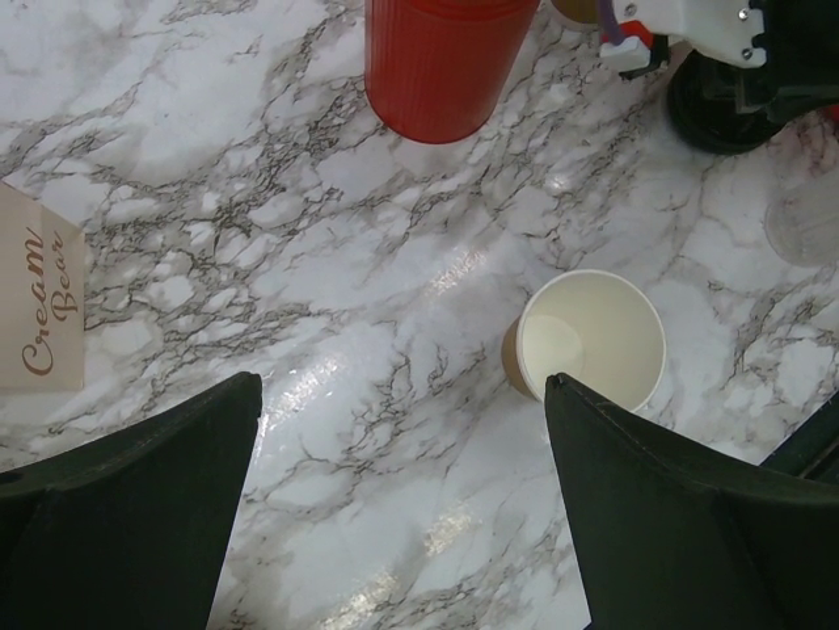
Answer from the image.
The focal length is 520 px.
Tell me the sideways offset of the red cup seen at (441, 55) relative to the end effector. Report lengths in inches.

Right by 0.7 inches.

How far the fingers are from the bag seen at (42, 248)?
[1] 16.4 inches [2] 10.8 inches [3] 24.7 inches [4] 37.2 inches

2

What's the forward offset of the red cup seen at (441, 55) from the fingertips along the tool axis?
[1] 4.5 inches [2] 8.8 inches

2

